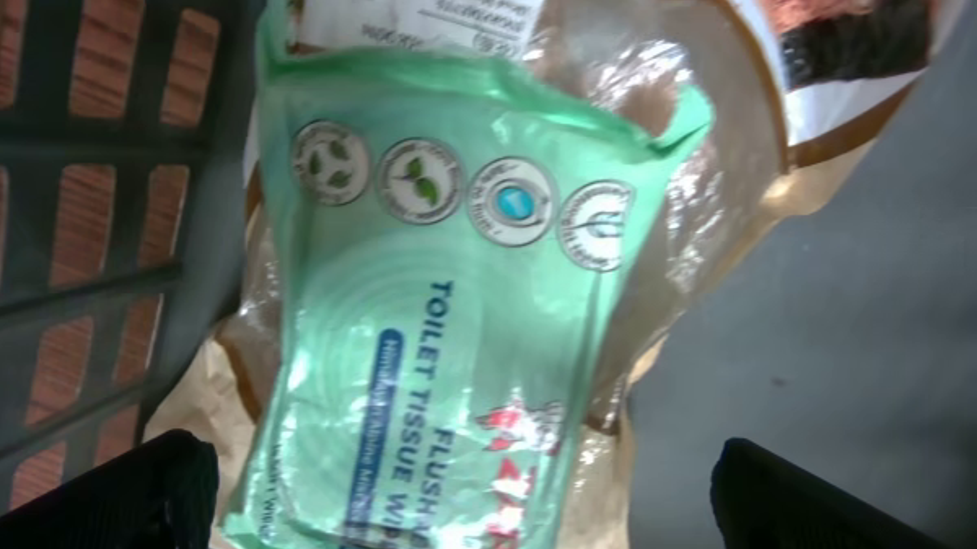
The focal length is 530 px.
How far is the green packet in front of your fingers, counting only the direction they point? About 1.2 cm.
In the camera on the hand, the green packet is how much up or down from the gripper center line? 4.7 cm up.
